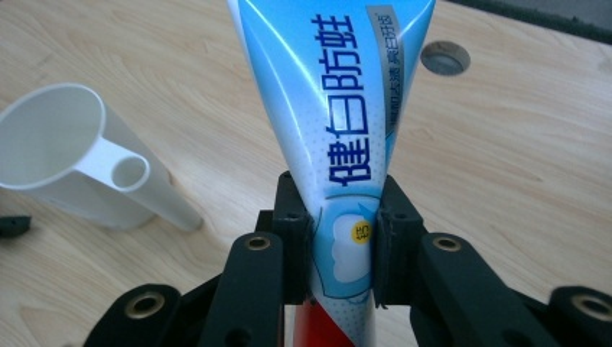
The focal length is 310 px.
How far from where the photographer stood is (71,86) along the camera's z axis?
19.5 centimetres

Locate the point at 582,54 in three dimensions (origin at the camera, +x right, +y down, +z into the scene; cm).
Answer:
(27.8, -11.9, 31.4)

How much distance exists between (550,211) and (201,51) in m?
0.368

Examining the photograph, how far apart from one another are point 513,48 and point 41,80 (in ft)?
1.673

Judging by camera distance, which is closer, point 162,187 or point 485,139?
point 162,187

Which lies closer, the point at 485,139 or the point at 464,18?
the point at 485,139

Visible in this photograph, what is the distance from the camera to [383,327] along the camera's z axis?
217 mm

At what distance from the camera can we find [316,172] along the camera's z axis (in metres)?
0.079

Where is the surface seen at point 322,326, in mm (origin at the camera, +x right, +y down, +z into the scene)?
(5, 42, 86)

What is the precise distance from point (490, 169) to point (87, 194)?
0.992ft

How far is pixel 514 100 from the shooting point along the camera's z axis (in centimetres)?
29.6

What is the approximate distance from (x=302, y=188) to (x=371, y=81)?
3.2cm

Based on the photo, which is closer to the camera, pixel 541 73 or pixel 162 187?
pixel 162 187

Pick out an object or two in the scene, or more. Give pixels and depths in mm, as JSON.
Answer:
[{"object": "tube", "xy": [339, 123], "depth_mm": 78}, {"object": "cup", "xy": [65, 155], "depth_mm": 221}]

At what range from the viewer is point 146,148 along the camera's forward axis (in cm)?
24.7

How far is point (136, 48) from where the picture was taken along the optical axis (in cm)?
35.8

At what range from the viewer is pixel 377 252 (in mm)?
83

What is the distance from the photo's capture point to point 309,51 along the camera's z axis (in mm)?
76
